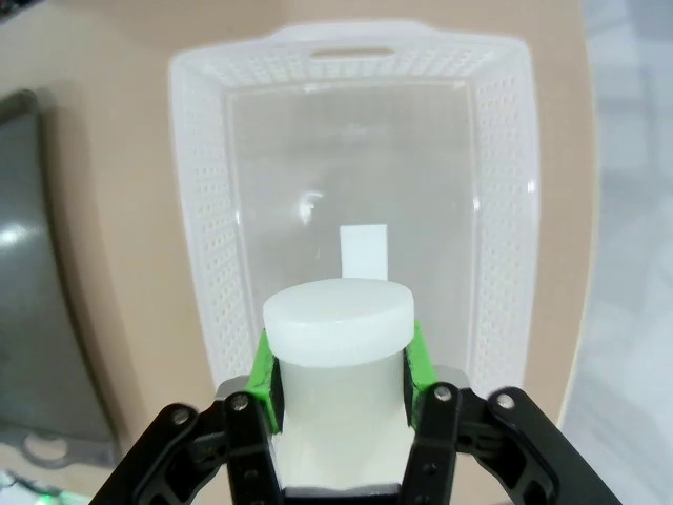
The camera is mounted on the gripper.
Which is closest to the camera between the surface at (226,322) and the surface at (57,306)?
Answer: surface at (226,322)
From this vantage point, how far off is the surface at (39,93) in centimetres? No need to be exact. Number only.
Answer: 25
Measure how far the surface at (245,201) and the surface at (56,400) are from each other. Give it in centimetres. No need to be exact. Number only.
Answer: 32
camera to the surface at (165,457) distance pls
Give it in centimetres. No need to be exact. Number only.
Answer: 8
Less than 14 cm from the camera: is that where the surface at (56,400) is? Return a boolean.
Answer: False
Estimate the distance from the camera to the surface at (245,201). Give it in centimetres. No need to be exact. Number only.
Answer: 28
Can you tell how far the surface at (309,147) is from the camera in centimetres? No need to be exact. Number only.
Answer: 27
Compute the norm of the vector from the surface at (57,306) to the surface at (39,93). Give it in centimetres. No need to be exact. Number only.
Answer: 20
